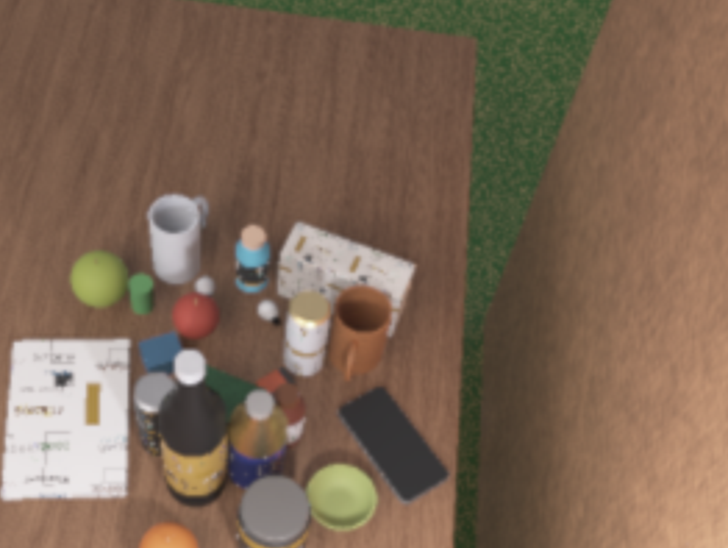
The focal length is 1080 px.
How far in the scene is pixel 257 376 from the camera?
1428mm

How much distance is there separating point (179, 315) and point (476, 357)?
1177 millimetres

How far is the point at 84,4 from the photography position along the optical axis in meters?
1.771

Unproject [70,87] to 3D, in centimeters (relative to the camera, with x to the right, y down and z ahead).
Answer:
(-45.0, -28.2, 167.1)

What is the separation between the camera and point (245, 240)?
142.2 cm

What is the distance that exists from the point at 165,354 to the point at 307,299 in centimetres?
20.6

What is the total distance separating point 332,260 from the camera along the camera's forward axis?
1428 millimetres

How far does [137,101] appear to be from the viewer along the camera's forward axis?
5.480ft

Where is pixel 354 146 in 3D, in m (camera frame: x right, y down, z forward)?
(-0.017, -0.191, 1.668)

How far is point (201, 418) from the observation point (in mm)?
1147

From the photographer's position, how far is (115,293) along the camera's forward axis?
1424 millimetres

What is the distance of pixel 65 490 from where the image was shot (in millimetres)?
1298
